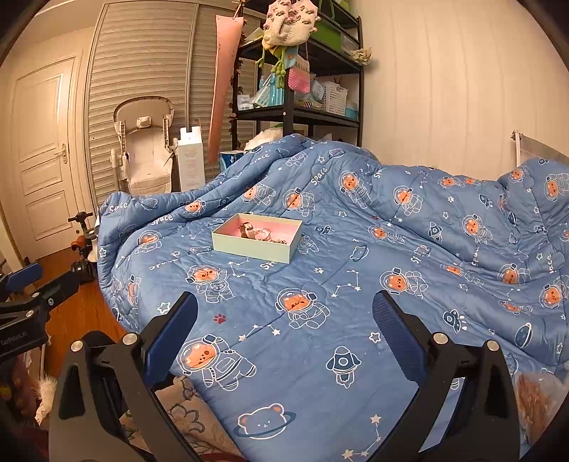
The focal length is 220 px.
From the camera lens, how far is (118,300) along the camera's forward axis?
43.3 cm

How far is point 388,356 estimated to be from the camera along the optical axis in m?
0.259

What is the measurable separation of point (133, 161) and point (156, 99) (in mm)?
507

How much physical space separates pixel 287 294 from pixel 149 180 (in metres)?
1.371

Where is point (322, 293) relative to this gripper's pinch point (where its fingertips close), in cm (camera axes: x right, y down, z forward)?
(7.3, 8.9, 28.2)

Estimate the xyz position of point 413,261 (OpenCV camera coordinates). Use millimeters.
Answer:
(313, 77, 462)

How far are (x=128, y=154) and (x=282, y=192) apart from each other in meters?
1.277

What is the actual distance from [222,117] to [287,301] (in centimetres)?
110.3

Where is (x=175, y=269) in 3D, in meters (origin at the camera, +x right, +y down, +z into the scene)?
(-0.241, 0.089, 0.441)

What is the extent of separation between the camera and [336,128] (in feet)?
5.260

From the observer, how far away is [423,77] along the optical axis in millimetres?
962

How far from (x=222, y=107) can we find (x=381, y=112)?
1091mm

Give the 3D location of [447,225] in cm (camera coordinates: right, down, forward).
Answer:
(50.0, -1.3, 53.5)

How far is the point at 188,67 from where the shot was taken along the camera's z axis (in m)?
1.357

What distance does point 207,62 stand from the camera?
145.6cm

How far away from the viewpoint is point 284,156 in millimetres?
828

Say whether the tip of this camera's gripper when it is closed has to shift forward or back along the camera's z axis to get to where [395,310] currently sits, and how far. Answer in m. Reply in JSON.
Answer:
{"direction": "back", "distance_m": 0.041}

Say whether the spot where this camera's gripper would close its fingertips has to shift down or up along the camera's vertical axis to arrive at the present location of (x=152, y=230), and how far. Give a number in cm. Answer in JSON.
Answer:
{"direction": "up", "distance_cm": 3.3}

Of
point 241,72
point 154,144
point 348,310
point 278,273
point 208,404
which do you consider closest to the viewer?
point 208,404

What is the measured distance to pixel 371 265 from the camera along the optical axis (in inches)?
18.93

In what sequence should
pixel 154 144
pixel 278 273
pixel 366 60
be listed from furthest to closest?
pixel 154 144 > pixel 366 60 > pixel 278 273

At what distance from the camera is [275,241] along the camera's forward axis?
0.594 meters

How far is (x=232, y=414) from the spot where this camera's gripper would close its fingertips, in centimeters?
19.8

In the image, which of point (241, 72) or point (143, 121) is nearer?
point (143, 121)

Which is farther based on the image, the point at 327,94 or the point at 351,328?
the point at 327,94

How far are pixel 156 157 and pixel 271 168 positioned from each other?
1.192 metres

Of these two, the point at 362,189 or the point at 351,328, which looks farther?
the point at 362,189
